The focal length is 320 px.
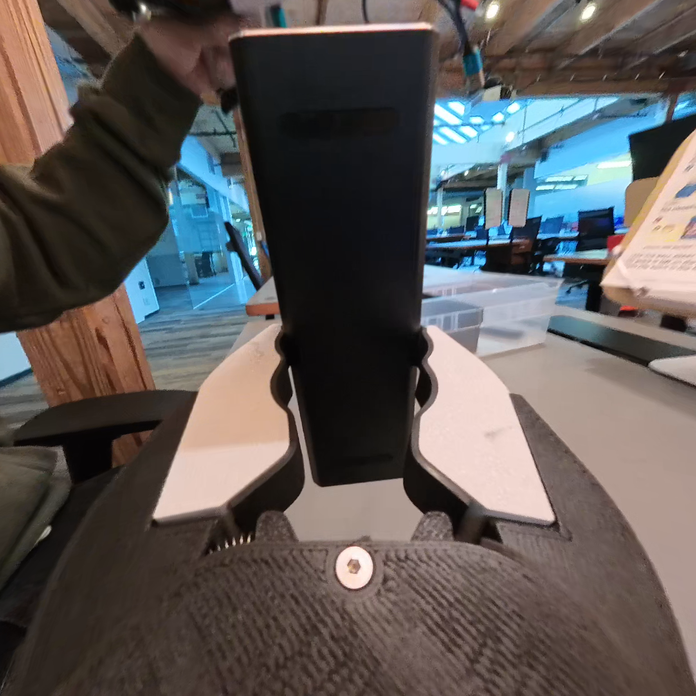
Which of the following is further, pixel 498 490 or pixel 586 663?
pixel 498 490

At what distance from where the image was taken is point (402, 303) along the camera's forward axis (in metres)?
0.107

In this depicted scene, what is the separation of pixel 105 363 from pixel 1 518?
2.245ft

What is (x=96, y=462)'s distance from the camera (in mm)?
441

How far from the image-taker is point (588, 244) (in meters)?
3.887

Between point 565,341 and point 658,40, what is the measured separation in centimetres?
724.1

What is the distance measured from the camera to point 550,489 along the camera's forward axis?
0.065 m

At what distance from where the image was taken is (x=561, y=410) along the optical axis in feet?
1.059

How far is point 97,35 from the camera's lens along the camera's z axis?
346.6 cm

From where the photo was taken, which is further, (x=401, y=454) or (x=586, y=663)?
(x=401, y=454)

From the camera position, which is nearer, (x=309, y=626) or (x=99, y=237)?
(x=309, y=626)

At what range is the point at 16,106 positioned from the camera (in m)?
0.620

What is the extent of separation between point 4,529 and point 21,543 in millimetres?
24

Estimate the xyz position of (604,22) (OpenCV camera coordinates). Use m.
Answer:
(3.378, -4.256, 4.051)

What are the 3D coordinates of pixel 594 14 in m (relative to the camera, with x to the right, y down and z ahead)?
(3.241, -4.374, 4.064)

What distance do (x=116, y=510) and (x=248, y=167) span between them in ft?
17.762

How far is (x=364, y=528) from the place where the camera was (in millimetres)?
212

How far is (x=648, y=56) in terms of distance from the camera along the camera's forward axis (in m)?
4.598

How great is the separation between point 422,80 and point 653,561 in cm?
26.0

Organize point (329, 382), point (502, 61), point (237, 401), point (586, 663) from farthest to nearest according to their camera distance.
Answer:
point (502, 61)
point (329, 382)
point (237, 401)
point (586, 663)

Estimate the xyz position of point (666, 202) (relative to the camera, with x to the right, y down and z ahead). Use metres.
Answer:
(0.374, -0.170, 0.361)

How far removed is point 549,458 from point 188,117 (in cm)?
44.7

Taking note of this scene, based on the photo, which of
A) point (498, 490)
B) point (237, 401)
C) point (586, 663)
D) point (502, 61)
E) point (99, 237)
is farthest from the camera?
point (502, 61)
